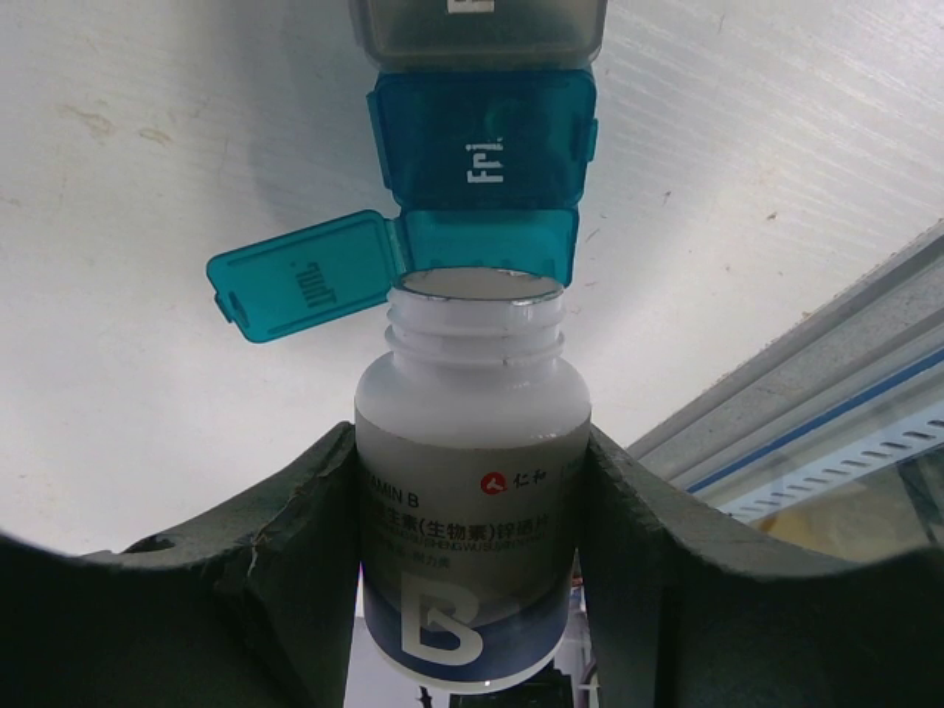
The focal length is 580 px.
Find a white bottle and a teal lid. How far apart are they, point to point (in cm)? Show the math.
White bottle: pixel (474, 413), depth ≈ 10.3 cm
Teal lid: pixel (289, 283), depth ≈ 12.7 cm
Difference in the image plane ≈ 4.8 cm
Depth difference = 12.7 − 10.3 = 2.4 cm
Straight-line distance = √(difference in the image plane² + depth difference²) = √(4.8² + 2.4²) = 5.4 cm
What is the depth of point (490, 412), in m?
0.103
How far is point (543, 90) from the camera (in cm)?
9.7
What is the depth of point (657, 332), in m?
0.188
